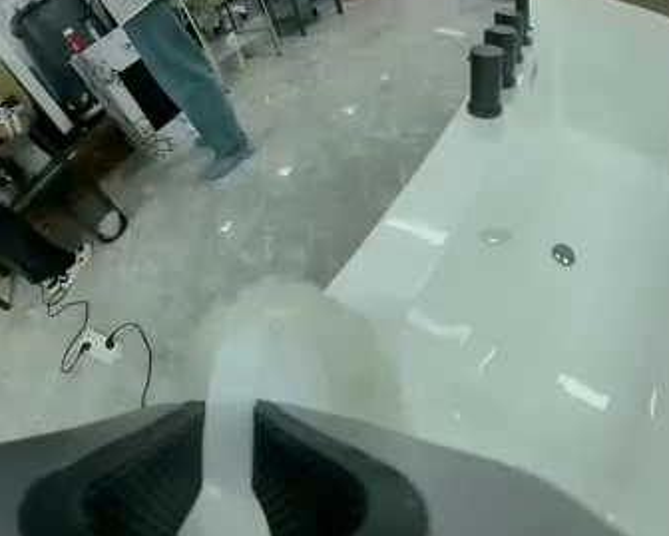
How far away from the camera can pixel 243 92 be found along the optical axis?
74.88 inches

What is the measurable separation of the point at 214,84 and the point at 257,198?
0.542m

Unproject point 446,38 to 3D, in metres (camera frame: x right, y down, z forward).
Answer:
(0.855, -1.483, 1.801)

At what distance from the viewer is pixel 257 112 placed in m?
1.675

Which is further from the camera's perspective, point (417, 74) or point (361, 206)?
point (417, 74)

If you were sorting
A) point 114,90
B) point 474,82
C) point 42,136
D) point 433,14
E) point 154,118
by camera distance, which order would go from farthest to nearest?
point 433,14, point 154,118, point 114,90, point 42,136, point 474,82

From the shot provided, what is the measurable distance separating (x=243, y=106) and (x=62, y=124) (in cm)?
133.9

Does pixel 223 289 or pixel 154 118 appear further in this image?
pixel 154 118

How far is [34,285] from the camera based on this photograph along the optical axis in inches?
46.52

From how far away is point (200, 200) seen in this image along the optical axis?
130.0 cm

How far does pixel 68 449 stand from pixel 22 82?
2435 mm

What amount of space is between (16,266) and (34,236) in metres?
0.189

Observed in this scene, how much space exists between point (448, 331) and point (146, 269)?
48.21 inches

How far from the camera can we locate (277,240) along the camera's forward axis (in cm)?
107.9

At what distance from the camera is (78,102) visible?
58.46 inches

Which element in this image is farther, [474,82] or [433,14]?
[433,14]

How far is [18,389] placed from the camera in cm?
81.8

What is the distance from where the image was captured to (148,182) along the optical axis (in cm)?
149.5

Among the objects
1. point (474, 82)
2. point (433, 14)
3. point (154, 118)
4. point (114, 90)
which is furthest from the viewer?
point (433, 14)

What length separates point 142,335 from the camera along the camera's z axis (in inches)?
36.40

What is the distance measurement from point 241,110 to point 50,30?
1.527 metres

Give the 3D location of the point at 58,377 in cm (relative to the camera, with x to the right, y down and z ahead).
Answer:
(-108.5, 48.3, 84.6)

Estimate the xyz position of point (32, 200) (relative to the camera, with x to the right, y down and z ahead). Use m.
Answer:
(-1.635, -0.391, 1.088)
